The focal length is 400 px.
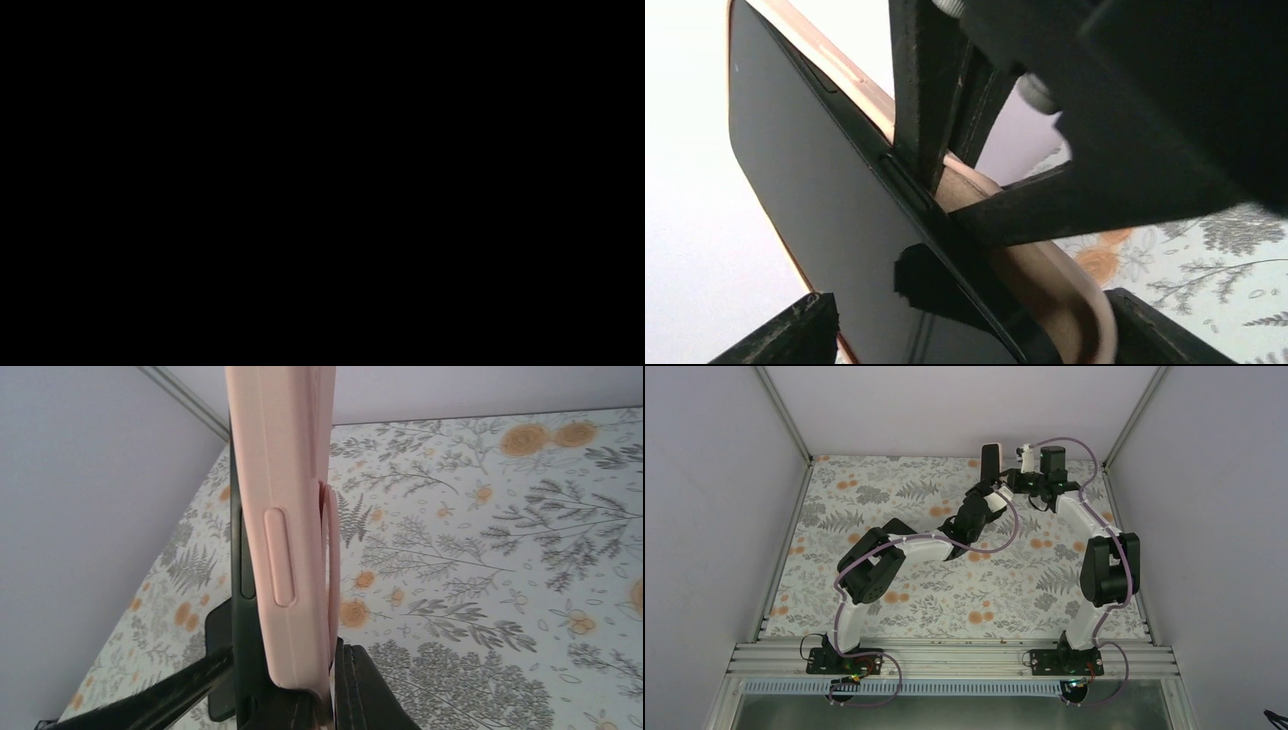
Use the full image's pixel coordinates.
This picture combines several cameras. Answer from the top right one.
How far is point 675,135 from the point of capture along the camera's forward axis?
0.317 metres

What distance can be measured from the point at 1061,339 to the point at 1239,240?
0.841ft

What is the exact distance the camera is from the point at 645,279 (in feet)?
1.126

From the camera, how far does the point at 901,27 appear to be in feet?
0.228

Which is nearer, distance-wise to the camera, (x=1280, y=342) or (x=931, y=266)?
(x=931, y=266)

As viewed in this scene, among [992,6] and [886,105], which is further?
[886,105]

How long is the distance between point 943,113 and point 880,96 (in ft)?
0.073

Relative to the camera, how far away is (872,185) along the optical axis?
9.3 cm

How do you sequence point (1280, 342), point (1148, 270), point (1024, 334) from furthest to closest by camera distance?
point (1148, 270) > point (1280, 342) > point (1024, 334)

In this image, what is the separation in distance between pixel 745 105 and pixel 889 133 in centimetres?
7.2

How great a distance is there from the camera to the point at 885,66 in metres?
0.371

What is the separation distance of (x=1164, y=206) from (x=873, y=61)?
35.7 cm

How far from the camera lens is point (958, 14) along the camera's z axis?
0.214ft

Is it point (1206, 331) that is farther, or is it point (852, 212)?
point (1206, 331)

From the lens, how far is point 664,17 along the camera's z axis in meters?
0.289

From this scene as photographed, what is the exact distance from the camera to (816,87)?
0.099 m

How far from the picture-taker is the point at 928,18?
6.8cm

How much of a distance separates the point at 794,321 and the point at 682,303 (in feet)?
1.240

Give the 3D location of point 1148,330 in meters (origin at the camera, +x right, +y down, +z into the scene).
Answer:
(0.032, 0.026, 0.071)

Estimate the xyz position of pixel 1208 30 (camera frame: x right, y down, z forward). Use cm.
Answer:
(1.7, -1.1, 2.8)

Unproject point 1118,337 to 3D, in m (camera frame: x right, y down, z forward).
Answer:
(0.031, 0.032, 0.083)

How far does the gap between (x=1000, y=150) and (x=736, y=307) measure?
0.315 meters

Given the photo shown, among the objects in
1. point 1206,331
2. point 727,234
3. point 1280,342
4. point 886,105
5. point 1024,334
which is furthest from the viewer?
point 727,234
